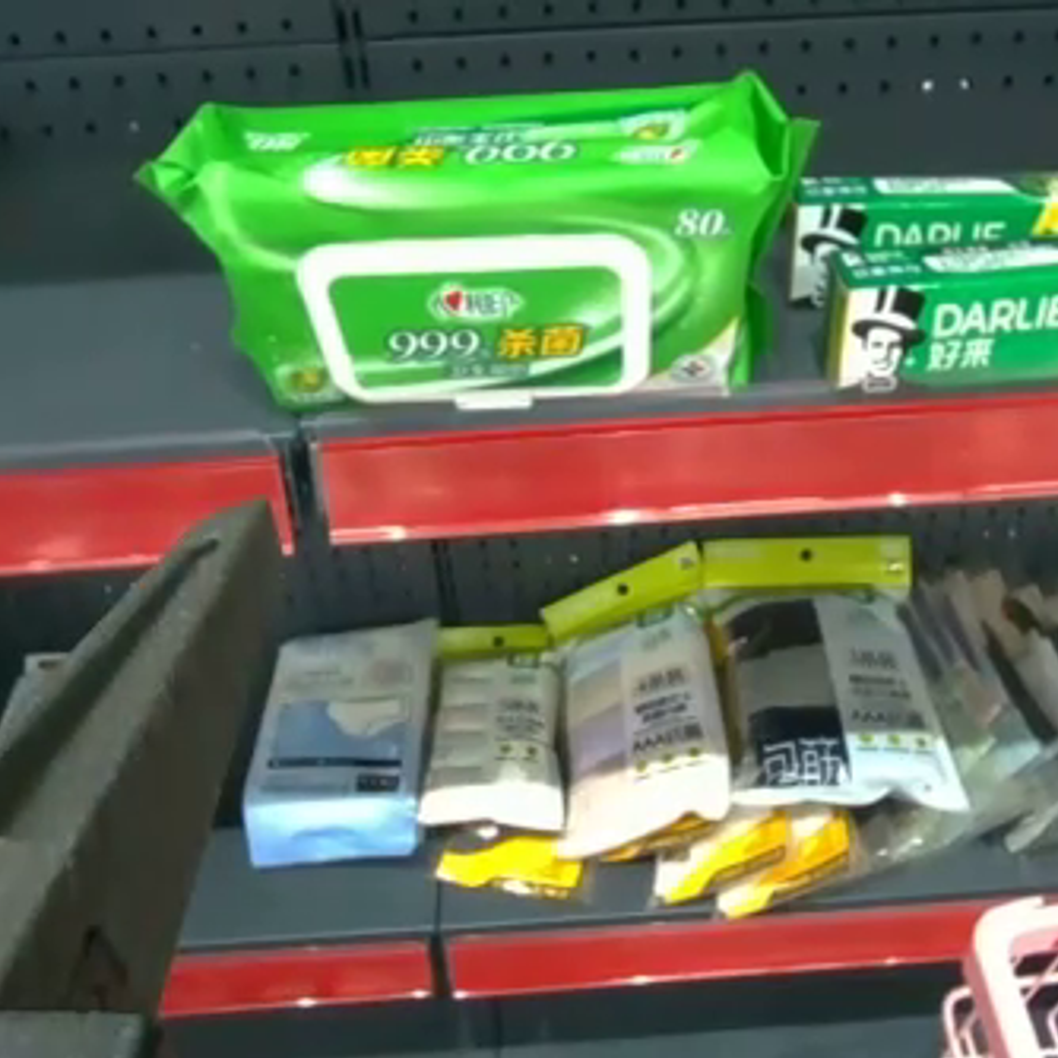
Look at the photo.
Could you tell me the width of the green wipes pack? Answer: ~10.4 cm.
